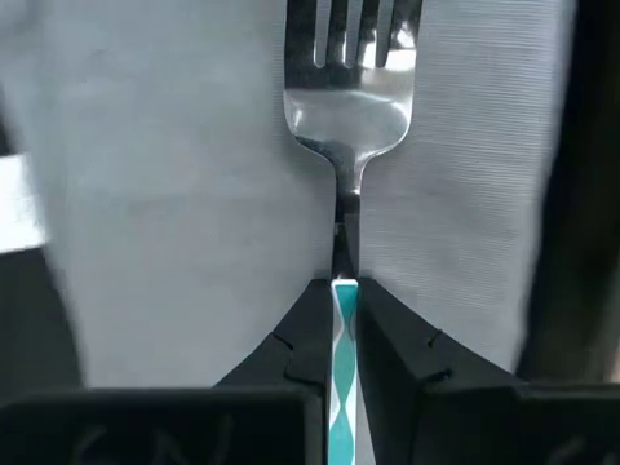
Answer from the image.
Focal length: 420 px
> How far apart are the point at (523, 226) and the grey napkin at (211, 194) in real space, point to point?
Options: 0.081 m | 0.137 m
0.081 m
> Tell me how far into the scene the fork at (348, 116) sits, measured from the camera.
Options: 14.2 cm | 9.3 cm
9.3 cm
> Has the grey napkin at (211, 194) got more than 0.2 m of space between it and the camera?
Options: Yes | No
No
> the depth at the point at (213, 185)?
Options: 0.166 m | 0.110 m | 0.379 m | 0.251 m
0.110 m
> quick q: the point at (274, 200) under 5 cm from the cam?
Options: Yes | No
No
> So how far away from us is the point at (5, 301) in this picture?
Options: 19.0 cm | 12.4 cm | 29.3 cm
12.4 cm
